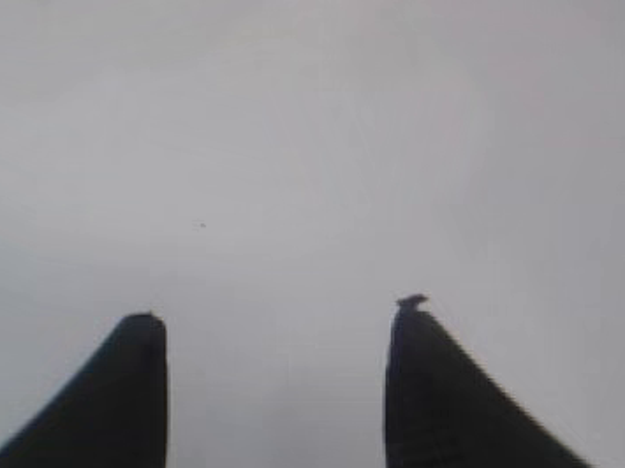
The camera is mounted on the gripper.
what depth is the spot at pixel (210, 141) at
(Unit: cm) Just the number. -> 32.4
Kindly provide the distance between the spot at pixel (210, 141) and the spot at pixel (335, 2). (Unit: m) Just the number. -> 0.075
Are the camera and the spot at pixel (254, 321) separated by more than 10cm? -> Yes
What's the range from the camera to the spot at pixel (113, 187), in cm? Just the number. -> 31.7
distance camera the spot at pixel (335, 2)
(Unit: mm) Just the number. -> 335
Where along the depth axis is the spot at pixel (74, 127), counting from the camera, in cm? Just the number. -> 31.5
